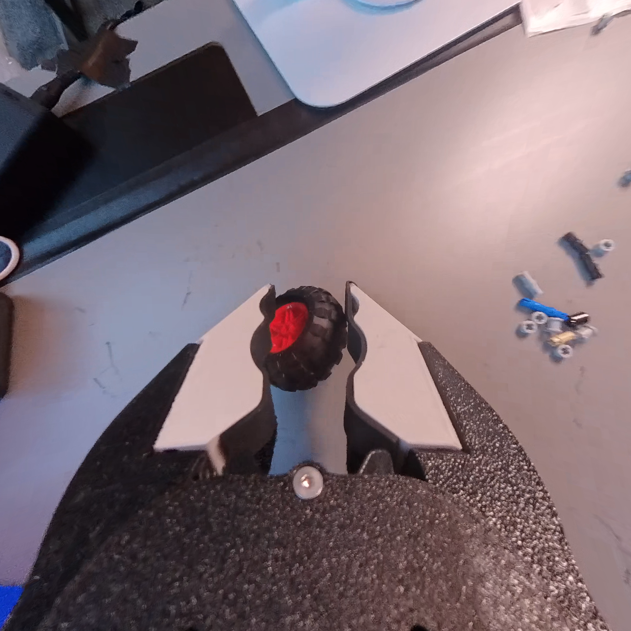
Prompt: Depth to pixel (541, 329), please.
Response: 15.5cm

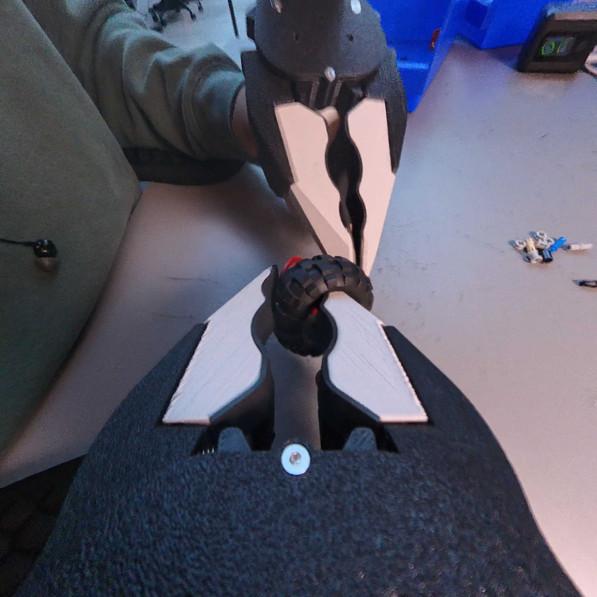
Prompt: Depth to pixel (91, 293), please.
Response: 20.6cm

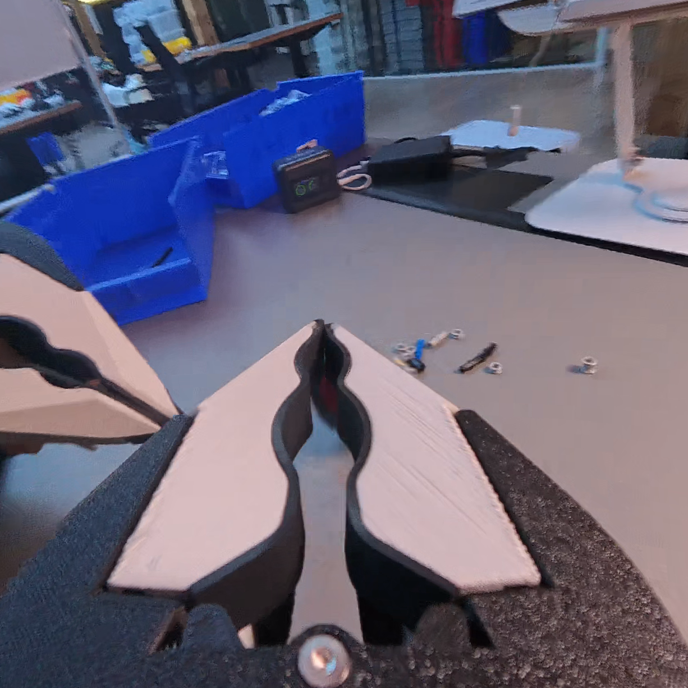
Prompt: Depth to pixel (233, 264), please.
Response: 51.2cm

